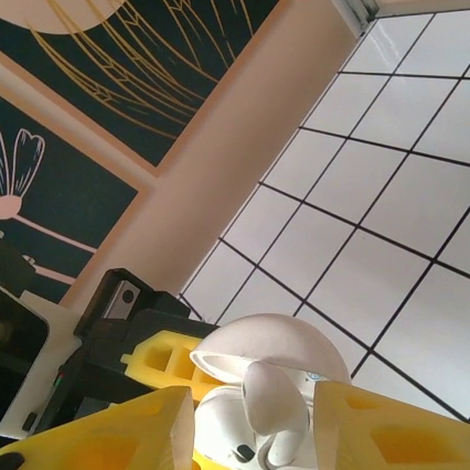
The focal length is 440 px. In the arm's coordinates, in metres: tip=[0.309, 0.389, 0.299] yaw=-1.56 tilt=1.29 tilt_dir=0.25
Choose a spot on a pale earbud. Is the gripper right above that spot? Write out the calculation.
Pale earbud: pixel (273, 403)
Spot straight below the gripper: (273, 415)
Offset right in the image ≈ 0.000 m
Offset up in the image ≈ 0.003 m
Image right, in the arm's axes = (cos(yaw), sin(yaw)) = (cos(-1.56), sin(-1.56)) = (0.011, -1.000)
Image up, in the arm's axes = (-sin(yaw), cos(yaw)) = (1.000, 0.011)
Move = offset right · image right + offset up · image up = 0.000 · (0.011, -1.000) + 0.003 · (1.000, 0.011) = (0.003, 0.000) m
New position = tip + move = (0.309, 0.389) + (0.003, 0.000) = (0.312, 0.389) m
Length of the move = √(0.003² + 0.000²) = 0.003 m
Lined up (within 0.02 m)? 0.003 < 0.02, so yes
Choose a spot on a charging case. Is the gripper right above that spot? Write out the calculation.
Charging case: pixel (280, 340)
Spot straight below the gripper: (273, 415)
Offset right in the image ≈ 0.004 m
Offset up in the image ≈ 0.018 m
Image right, in the arm's axes = (cos(yaw), sin(yaw)) = (cos(-1.56), sin(-1.56)) = (0.011, -1.000)
Image up, in the arm's axes = (-sin(yaw), cos(yaw)) = (1.000, 0.011)
Move = offset right · image right + offset up · image up = 0.004 · (0.011, -1.000) + 0.018 · (1.000, 0.011) = (0.018, -0.004) m
New position = tip + move = (0.309, 0.389) + (0.018, -0.004) = (0.327, 0.385) m
Length of the move = √(0.018² + (-0.004)²) = 0.018 m
Lined up (within 0.02 m)? 0.018 < 0.02, so yes
